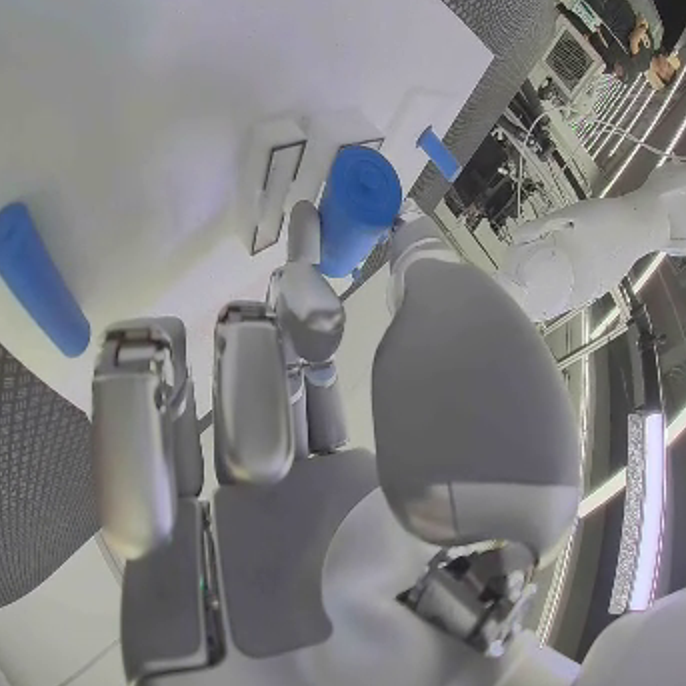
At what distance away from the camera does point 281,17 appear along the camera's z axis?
0.059m

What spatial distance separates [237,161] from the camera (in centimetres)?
9.4

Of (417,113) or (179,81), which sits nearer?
(179,81)

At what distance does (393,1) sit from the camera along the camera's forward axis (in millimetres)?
78

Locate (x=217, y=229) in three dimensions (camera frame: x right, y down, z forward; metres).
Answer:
(-0.060, -0.042, 0.115)

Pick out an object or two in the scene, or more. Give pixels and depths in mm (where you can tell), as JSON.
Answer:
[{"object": "loose blue rod", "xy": [33, 275]}, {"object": "small slotted fixture", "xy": [279, 187], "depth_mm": 109}]

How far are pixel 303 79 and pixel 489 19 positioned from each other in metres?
0.195

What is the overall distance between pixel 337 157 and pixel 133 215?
85 millimetres

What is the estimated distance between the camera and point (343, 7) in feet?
0.224

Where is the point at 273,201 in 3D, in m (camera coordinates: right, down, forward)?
(-0.033, -0.052, 0.114)

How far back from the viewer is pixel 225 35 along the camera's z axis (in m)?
0.052

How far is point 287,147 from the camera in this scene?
0.093 m

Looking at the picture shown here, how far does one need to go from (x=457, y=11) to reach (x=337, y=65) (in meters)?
0.106

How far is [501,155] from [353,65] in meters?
1.751

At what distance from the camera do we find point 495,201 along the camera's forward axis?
153.9cm

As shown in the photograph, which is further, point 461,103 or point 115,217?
point 461,103

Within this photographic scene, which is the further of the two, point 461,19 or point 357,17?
point 461,19

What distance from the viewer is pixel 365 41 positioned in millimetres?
88
